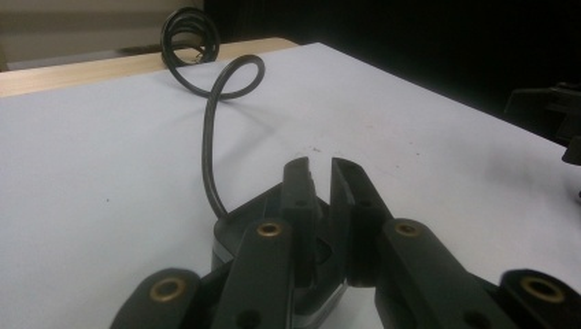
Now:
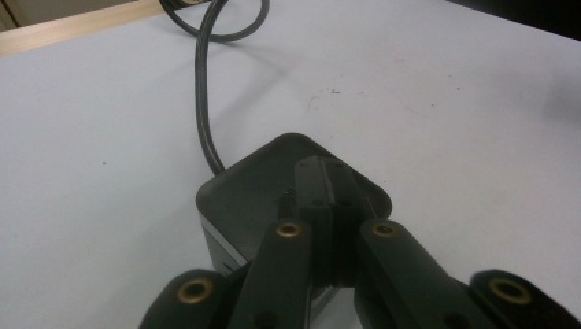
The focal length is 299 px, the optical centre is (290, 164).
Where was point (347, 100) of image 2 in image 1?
[326, 157]
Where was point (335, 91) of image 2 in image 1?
[316, 149]
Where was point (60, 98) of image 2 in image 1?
[66, 138]
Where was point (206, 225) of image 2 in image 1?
[223, 256]
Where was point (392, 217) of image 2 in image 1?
hidden
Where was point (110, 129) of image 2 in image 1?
[114, 170]
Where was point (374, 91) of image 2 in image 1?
[349, 151]
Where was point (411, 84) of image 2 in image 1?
[379, 147]
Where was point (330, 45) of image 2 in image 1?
[311, 110]
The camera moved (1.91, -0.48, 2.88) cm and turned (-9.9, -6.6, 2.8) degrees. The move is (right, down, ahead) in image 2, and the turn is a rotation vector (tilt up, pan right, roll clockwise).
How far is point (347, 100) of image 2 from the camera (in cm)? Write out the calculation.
In image 1: (326, 157)
Lens distortion: small
Corrected for the turn = (326, 157) rotated by (9.9, 6.6, -2.8) degrees = (361, 101)
Disparity in x = 361 − 347 = 14 px
Pixels from centre = 361 − 290 = 71 px
Depth = (focal length × move right − pixels from centre × move ahead) / disparity = (299 × 1.91 − 71 × 2.88) / 14 = (571.09 − 204.48) / 14 = 366.61 / 14 = 26.2 cm
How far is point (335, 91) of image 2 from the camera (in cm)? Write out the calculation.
In image 1: (316, 149)
Lens distortion: small
Corrected for the turn = (316, 149) rotated by (9.9, 6.6, -2.8) degrees = (350, 93)
Disparity in x = 350 − 335 = 15 px
Pixels from centre = 350 − 290 = 60 px
Depth = (focal length × move right − pixels from centre × move ahead) / disparity = (299 × 1.91 − 60 × 2.88) / 15 = (571.09 − 172.8) / 15 = 398.29 / 15 = 26.6 cm
